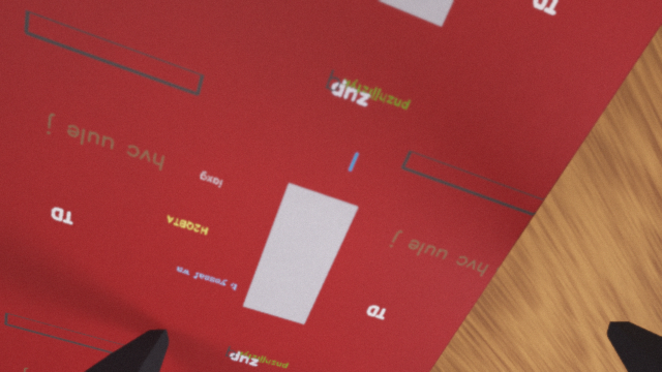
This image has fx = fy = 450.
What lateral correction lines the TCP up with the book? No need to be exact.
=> 0.02 m left
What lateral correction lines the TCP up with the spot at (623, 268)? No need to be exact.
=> 0.07 m right
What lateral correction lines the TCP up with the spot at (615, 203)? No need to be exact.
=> 0.06 m right
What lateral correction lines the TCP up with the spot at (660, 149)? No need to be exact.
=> 0.07 m right
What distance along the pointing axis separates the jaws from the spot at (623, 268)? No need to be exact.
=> Approx. 0.02 m
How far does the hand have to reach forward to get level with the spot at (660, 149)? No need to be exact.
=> Approx. 0.02 m
